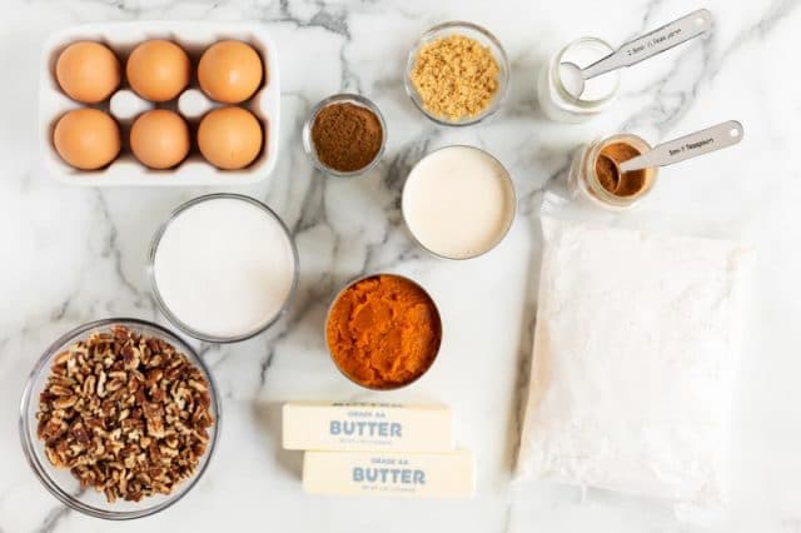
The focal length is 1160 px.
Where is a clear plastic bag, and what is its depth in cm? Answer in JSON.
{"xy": [635, 355], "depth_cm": 82.3}
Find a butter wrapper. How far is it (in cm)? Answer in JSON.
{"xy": [367, 427], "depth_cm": 82.3}
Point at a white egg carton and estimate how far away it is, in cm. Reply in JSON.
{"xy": [182, 104], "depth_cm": 79.5}
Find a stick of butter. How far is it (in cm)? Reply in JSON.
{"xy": [391, 474], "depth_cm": 82.9}
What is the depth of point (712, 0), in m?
0.868
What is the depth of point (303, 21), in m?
0.856
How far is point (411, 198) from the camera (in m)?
0.832
